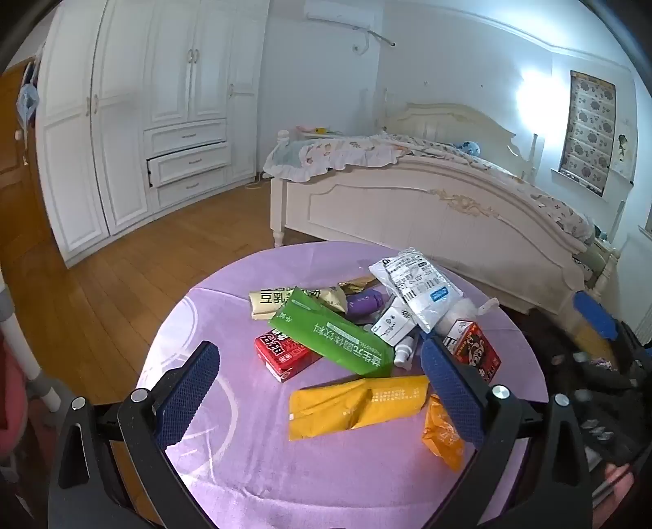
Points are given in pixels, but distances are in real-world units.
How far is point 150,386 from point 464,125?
320.8 cm

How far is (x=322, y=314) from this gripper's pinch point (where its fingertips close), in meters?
0.15

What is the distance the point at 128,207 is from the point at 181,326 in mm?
1802

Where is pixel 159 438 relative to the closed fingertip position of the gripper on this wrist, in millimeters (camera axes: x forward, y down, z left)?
(-79, 15, 48)

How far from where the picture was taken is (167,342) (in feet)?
0.85

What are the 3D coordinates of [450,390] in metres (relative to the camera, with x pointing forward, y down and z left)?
(0.077, 0.044, -0.048)

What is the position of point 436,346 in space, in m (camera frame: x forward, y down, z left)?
(0.093, 0.031, -0.048)

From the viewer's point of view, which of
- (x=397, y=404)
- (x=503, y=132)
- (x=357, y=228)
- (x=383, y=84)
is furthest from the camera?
(x=383, y=84)

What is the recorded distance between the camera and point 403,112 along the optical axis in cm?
242.3

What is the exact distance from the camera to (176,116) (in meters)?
1.47

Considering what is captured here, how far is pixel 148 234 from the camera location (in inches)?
60.43

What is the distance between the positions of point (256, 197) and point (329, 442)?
2.25 m

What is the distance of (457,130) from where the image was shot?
87.52 inches

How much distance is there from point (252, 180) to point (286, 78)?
1.24 metres

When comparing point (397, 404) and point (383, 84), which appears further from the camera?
point (383, 84)

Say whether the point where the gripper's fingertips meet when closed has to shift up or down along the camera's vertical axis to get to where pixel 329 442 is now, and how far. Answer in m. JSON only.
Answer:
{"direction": "down", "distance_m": 0.125}

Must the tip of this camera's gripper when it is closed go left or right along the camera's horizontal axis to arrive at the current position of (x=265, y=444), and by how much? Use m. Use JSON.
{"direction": "left", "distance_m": 0.050}

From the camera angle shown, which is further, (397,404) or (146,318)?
(146,318)

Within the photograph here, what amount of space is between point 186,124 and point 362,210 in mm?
1658

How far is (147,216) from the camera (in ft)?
5.34

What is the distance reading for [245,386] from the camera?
0.24 m

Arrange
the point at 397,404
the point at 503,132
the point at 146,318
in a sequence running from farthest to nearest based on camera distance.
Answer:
the point at 503,132
the point at 146,318
the point at 397,404

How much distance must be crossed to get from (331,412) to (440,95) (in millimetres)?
3189

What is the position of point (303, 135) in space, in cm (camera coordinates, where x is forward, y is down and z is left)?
(237.1, -145.3, 17.4)

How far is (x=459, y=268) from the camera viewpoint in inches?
42.28

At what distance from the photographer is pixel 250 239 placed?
1573 mm
